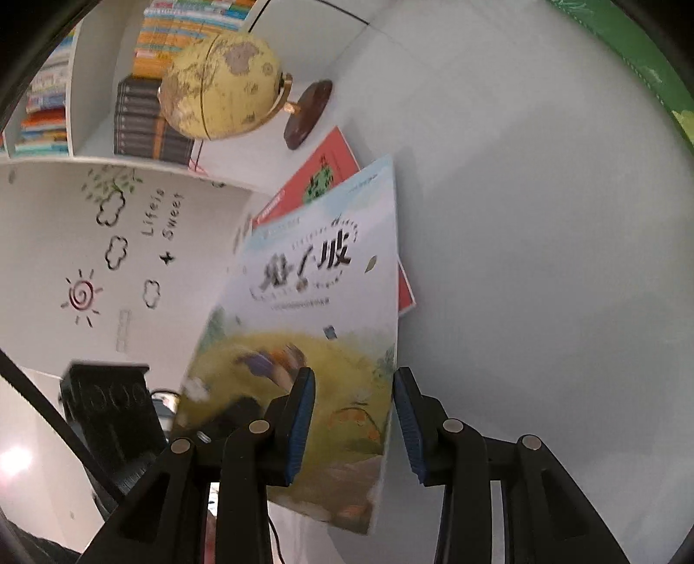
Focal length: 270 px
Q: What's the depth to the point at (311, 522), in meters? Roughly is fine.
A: That's 0.19 meters.
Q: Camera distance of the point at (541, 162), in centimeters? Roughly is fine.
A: About 8 centimeters.
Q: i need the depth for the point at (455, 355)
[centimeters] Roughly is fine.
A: Close to 11 centimeters.
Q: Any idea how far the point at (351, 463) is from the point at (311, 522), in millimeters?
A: Somewhere around 157 millimeters.
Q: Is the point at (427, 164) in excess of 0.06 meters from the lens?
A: yes
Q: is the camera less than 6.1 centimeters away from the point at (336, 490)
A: no
